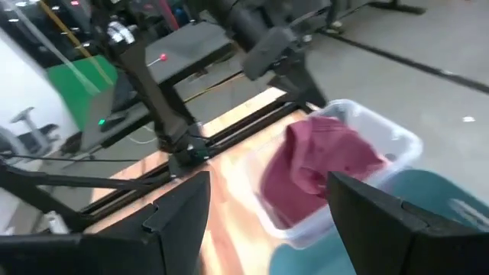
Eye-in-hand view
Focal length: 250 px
If I push the maroon hat from its right side, will it move toward the centre or away from the centre of the photo?
a) toward the centre
b) away from the centre
a
Suppose the image is mirrored across its vertical midline. Is the maroon hat then left or right of centre?
a) right
b) left
b
